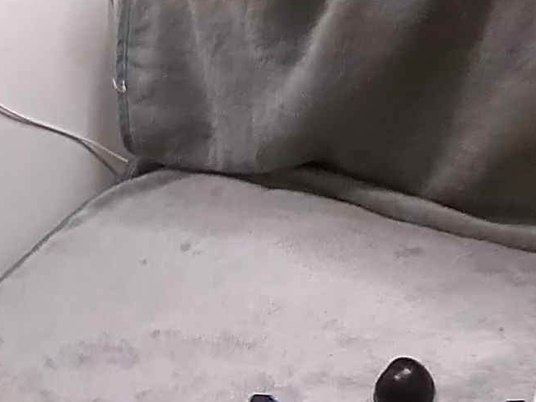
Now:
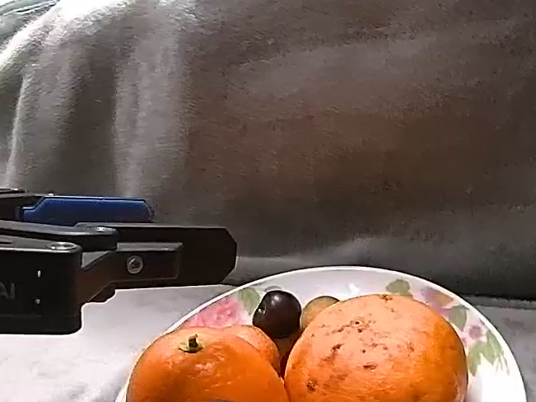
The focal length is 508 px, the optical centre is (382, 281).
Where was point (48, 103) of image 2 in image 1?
[388, 2]
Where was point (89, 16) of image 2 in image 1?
out of view
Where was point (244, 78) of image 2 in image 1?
out of view
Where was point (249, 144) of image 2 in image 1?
out of view
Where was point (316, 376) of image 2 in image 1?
out of view
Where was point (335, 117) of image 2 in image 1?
out of view
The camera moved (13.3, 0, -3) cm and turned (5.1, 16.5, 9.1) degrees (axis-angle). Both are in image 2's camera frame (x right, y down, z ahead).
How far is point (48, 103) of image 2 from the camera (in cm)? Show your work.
In image 1: (388, 2)
Lens distortion: too large to triangulate
Depth by eye ≈ 26.7 cm
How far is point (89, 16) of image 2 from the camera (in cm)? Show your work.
In image 1: out of view, so can't triangulate
Depth by eye ≈ 23.8 cm
